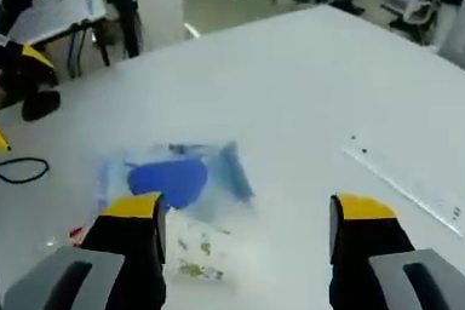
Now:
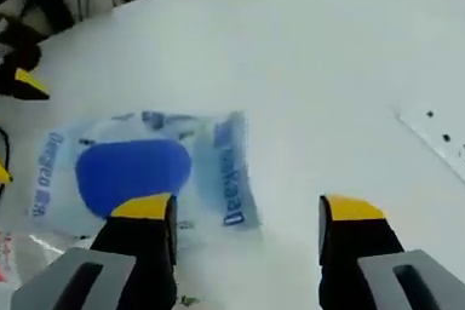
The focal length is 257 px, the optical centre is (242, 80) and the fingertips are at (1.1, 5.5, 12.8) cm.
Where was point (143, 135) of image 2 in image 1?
[173, 157]
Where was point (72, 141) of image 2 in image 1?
[118, 164]
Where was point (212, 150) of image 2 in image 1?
[220, 168]
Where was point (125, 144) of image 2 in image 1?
[162, 164]
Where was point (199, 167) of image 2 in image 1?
[214, 175]
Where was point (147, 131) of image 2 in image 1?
[174, 155]
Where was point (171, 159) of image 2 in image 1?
[196, 173]
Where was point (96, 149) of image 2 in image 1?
[140, 169]
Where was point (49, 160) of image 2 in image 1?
[103, 178]
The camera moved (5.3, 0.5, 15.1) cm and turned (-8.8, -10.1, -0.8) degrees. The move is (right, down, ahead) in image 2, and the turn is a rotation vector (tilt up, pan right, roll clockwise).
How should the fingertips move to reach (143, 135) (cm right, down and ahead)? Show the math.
In image 1: (173, 157)
Lens distortion: small
Corrected for the turn = (173, 157) rotated by (8.8, 10.1, 0.8) degrees = (221, 113)
Parallax in x = 221 - 143 = 78 px
Pixels from centre = 221 - 242 = -21 px
Depth = (focal length * move right - pixels from centre * move ahead) / parallax = (257 * 5.3 - (-21) * 15.1) / 78 = (1362.1 - (-317.1)) / 78 = 1679.2 / 78 = 21.5 cm
Right of the camera ≈ -8.9 cm
Down from the camera ≈ 4.9 cm
From the fingertips = (right, down, depth) - fingertips = (-8.9, 4.9, 21.5) - (1.1, 5.5, 12.8) = (-10.0, -0.6, 8.7) cm
If I closed now, would that point be between the fingertips? no
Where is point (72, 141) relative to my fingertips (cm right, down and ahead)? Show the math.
In image 1: (118, 164)
Lens distortion: too large to triangulate
Depth by eye ≈ 21.2 cm
Right of the camera ≈ -17.2 cm
Down from the camera ≈ 6.1 cm
From the fingertips = (right, down, depth) - fingertips = (-17.2, 6.1, 21.2) - (1.1, 5.5, 12.8) = (-18.3, 0.6, 8.4) cm
If I closed now, would that point be between the fingertips? no
